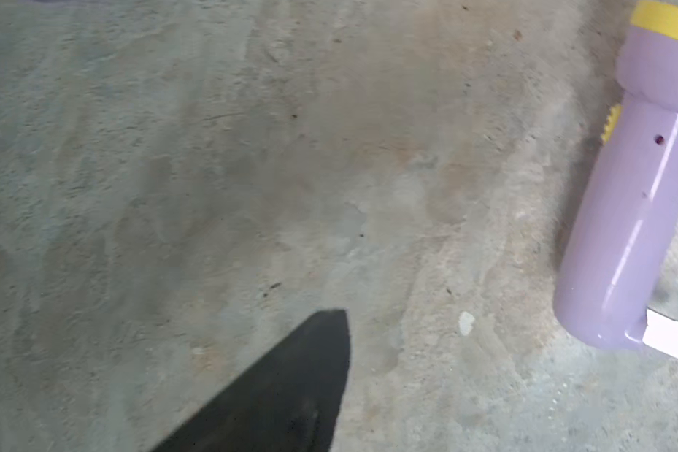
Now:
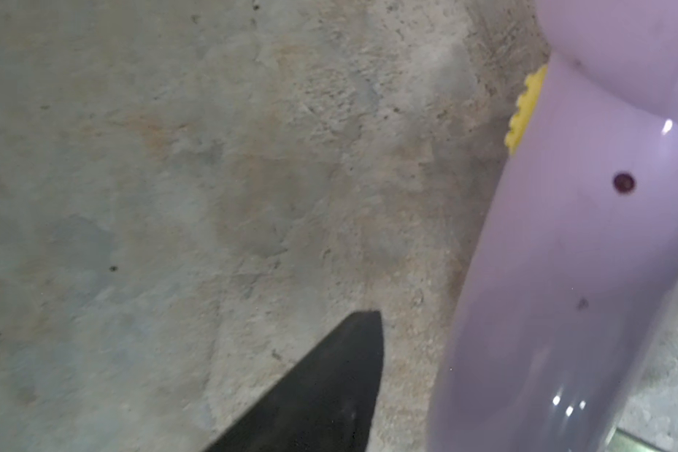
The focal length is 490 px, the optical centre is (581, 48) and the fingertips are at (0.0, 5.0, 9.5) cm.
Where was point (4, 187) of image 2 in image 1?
[310, 186]
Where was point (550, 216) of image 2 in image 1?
[627, 159]
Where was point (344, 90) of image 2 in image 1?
[506, 127]
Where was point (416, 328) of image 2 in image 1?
[534, 268]
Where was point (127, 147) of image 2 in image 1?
[385, 160]
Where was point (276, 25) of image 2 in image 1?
[476, 94]
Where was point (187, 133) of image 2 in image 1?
[420, 152]
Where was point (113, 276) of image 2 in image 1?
[360, 240]
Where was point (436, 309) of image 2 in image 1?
[546, 255]
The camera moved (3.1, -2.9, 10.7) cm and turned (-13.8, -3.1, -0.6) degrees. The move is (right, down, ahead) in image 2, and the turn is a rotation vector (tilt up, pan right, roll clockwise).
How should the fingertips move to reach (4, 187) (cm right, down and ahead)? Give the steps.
Same point in image 1: (310, 186)
Lens distortion: small
Without the rotation = (310, 186) rotated by (13.8, 3.1, 0.6) degrees = (352, 60)
Shift in x = 352 - 4 = 348 px
Pixels from centre = 352 - 581 = -229 px
Depth = (focal length · move right - pixels from centre · move ahead) / shift = (490 · 3.1 - (-229) · 10.7) / 348 = (1519 - (-2450.3)) / 348 = 3969.3 / 348 = 11.4 cm
Right of the camera ≈ -13.5 cm
Down from the camera ≈ 3.0 cm
From the fingertips = (right, down, depth) - fingertips = (-13.5, 3.0, 11.4) - (0.0, 5.0, 9.5) = (-13.5, -2.0, 1.9) cm
Between the fingers? no
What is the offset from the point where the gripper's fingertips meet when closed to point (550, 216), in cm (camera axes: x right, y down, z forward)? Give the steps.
Same point in image 1: (627, 159)
Lens distortion: small
Without the rotation = (627, 159) rotated by (13.8, 3.1, 0.6) degrees = (652, 40)
Shift in y = 40 - 216 = -176 px
Pixels from centre = 40 - 48 = -8 px
Depth = (focal length · move down - pixels from centre · move ahead) / shift = (490 · (-2.9) - (-8) · 10.7) / (-176) = (-1421 - (-85.6)) / (-176) = -1335.4 / (-176) = 7.6 cm
Right of the camera ≈ -0.5 cm
Down from the camera ≈ 2.4 cm
From the fingertips = (right, down, depth) - fingertips = (-0.5, 2.4, 7.6) - (0.0, 5.0, 9.5) = (-0.5, -2.6, -1.9) cm
Between the fingers? no
